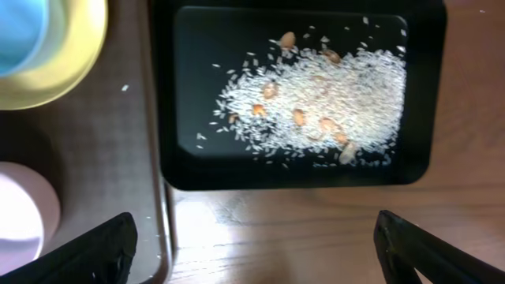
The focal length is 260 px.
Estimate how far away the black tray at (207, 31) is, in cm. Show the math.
Real size ≈ 27.7 cm
Opposite edges: (158, 95), (436, 95)
Size in the image = 436 − 158 = 278 px
Distance = focal length × real size ÷ size in the image = 260 × 27.7 ÷ 278 = 25.9 cm
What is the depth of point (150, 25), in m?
0.238
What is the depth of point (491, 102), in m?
0.308
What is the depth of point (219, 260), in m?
0.304
